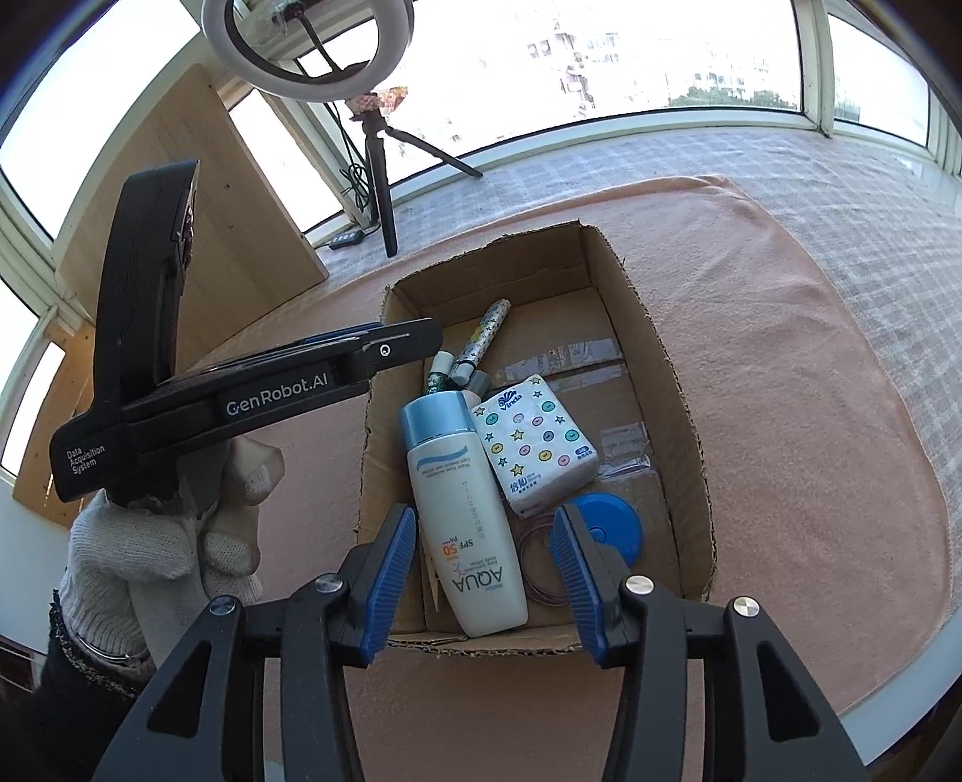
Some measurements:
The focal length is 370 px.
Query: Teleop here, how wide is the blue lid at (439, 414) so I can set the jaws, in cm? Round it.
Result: Around 3 cm
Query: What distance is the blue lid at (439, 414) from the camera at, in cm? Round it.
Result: Around 22 cm
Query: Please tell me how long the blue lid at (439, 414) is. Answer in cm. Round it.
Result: Around 4 cm
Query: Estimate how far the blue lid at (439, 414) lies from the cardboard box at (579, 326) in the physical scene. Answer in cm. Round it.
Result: Around 13 cm
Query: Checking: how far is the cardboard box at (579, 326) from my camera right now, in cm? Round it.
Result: Around 27 cm
